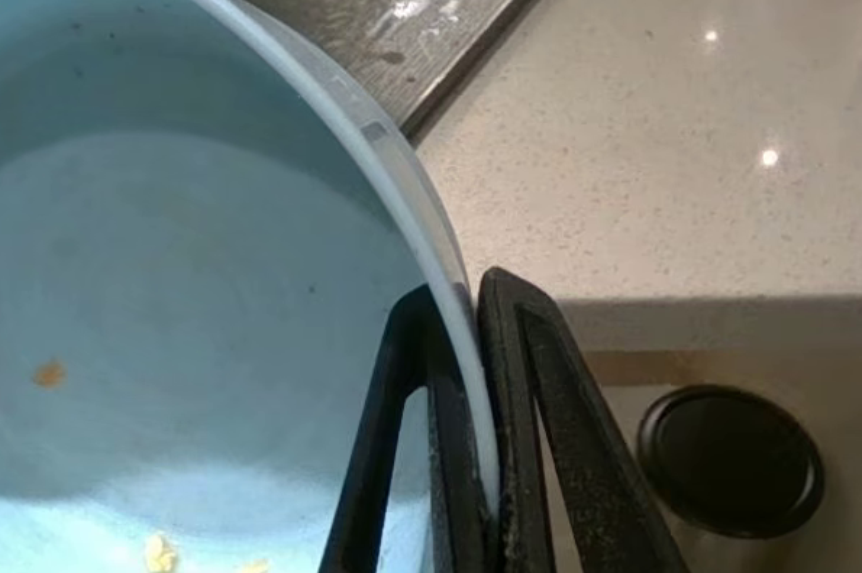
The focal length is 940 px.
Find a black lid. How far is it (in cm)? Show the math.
Pixel: (730, 459)
Endpoints: (640, 432), (822, 493)
Apparent span = sqrt((822 - 640)^2 + (493 - 432)^2) = 192 px
Real span ≈ 20.0 cm
Distance from the camera = focal length * real span / apparent span = 940 * 20.0 / 192 = 97.9 cm
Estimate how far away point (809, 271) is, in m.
0.452
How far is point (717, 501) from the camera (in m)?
0.988
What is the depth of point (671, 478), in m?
1.000
